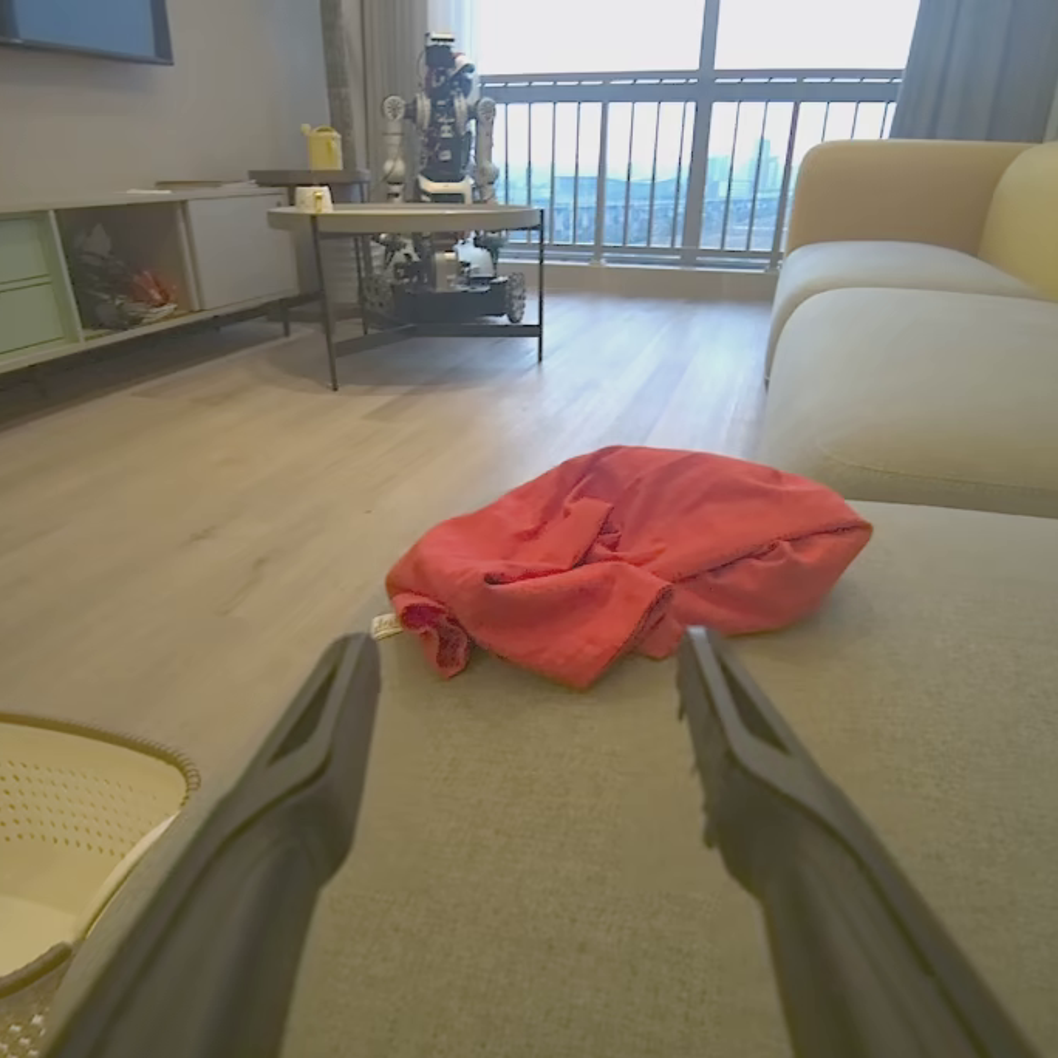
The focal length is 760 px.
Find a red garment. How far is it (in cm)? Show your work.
Pixel: (650, 543)
Edges: (405, 627), (835, 492)
Apparent span = sqrt((835 - 405)^2 + (627 - 492)^2) = 451 px
True span ≈ 21.7 cm
Depth = focal length * true span / apparent span = 760 * 21.7 / 451 = 36.6 cm
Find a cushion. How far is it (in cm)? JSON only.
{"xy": [959, 399], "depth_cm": 76.9}
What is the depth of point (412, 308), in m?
2.889
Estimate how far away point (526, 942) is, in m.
0.233
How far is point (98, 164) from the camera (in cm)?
228.5
